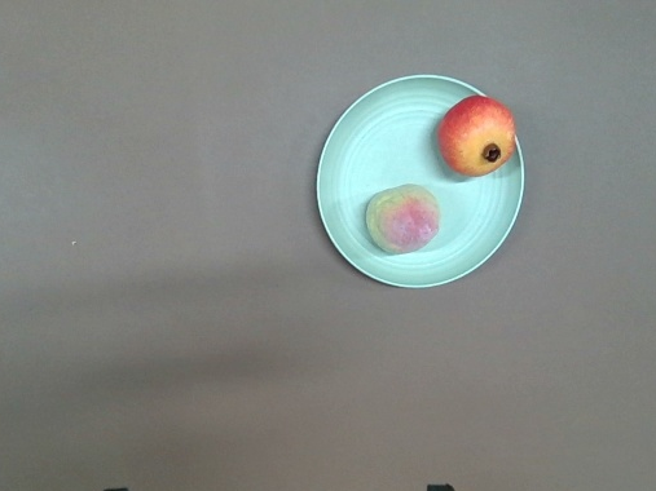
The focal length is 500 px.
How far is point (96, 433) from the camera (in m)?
0.640
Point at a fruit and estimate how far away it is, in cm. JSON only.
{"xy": [478, 129], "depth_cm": 48.0}
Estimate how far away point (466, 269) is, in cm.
56.7
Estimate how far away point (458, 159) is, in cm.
50.3
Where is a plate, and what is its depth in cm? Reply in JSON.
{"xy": [382, 147], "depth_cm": 55.1}
